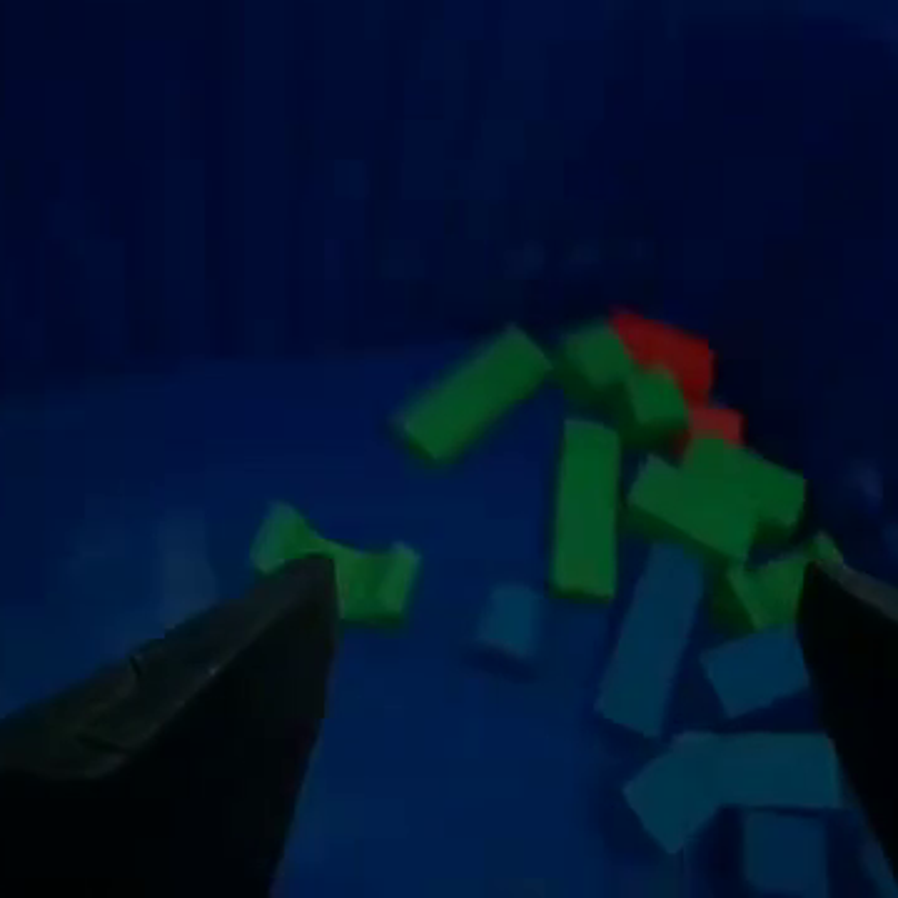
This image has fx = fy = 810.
- For someone standing behind the camera and facing the same way, is the long green brick at x=497, y=377 to their right or left of the small pale blue block at x=779, y=849?
- left
- If the photo were rotated 180 degrees, would the long green brick at x=497, y=377 be to the left or right of the small pale blue block at x=779, y=849?
- right
